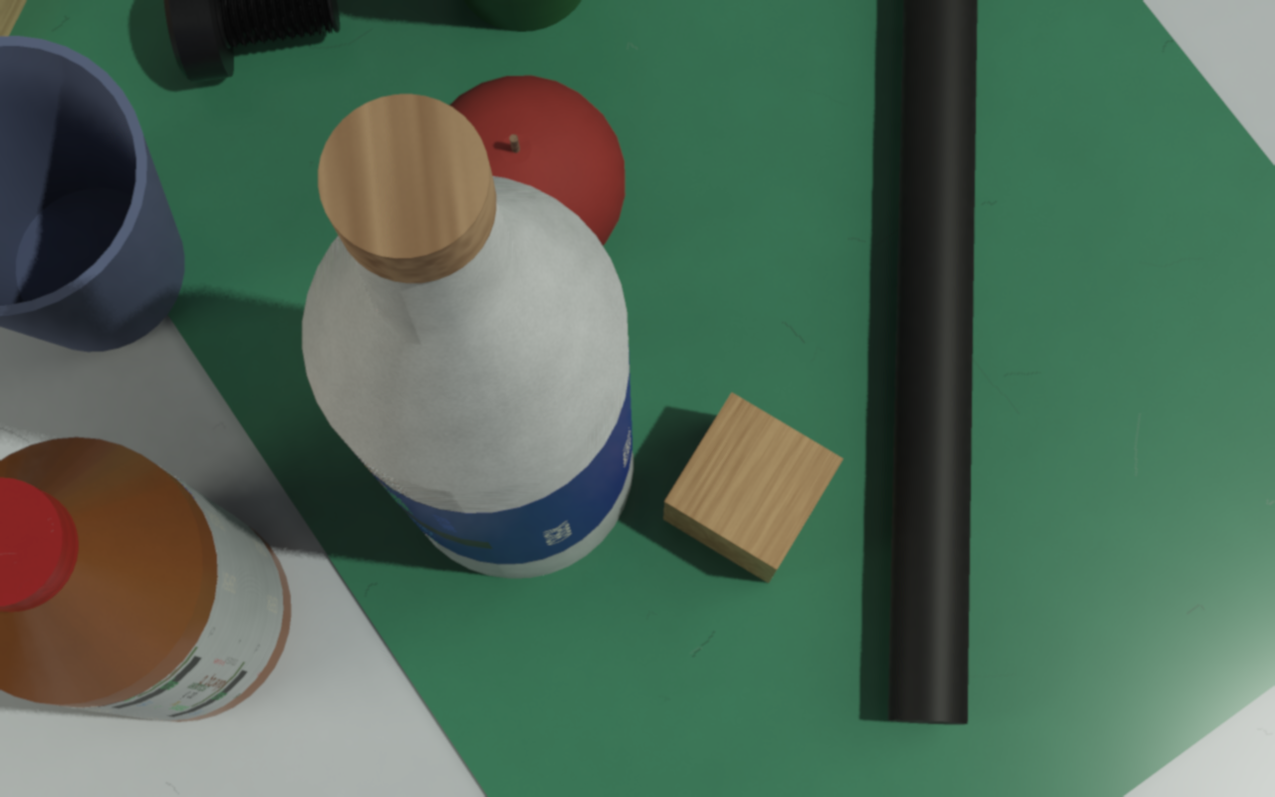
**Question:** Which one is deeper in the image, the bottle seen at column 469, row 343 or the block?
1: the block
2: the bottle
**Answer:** 1

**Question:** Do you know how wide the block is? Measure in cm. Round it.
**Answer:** 4 cm

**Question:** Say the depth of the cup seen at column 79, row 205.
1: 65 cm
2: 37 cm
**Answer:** 1

